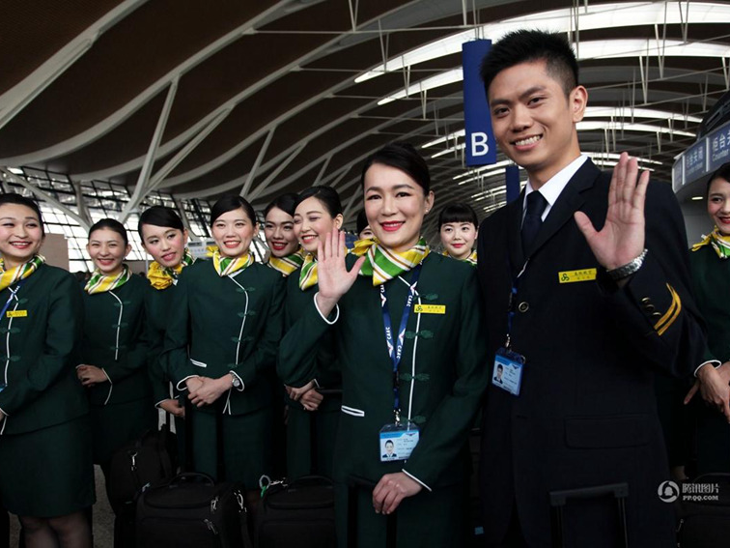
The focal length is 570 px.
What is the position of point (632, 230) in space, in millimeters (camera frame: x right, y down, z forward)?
(653, -106, 1377)

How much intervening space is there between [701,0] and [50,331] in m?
21.4

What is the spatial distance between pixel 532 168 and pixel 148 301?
3.40 meters

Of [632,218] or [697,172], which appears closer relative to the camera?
[632,218]

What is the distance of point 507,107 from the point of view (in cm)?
170

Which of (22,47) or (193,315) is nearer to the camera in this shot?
(193,315)

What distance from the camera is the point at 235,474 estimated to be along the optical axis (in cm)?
325

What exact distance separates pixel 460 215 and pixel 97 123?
1638cm

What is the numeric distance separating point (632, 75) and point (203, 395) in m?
28.4

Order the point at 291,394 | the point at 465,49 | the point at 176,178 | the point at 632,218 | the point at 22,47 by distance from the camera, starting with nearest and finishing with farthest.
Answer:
1. the point at 632,218
2. the point at 291,394
3. the point at 465,49
4. the point at 22,47
5. the point at 176,178

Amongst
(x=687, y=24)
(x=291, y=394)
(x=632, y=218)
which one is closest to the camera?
(x=632, y=218)

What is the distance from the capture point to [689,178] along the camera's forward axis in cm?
1759

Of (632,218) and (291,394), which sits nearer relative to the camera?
(632,218)

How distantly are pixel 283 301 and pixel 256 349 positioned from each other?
1.12 ft

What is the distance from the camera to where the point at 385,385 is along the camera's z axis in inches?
82.2

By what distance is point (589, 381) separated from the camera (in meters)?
1.59

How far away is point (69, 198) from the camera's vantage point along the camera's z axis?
76.6 ft

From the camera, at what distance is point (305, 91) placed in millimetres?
22130

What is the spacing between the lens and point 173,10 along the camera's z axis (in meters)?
14.0

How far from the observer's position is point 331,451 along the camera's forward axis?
3.26 metres

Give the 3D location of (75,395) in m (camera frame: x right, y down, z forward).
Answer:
(-1.63, 0.68, 3.20)

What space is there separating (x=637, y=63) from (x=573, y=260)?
26863 mm

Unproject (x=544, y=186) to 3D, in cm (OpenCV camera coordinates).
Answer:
(55, -27, 173)
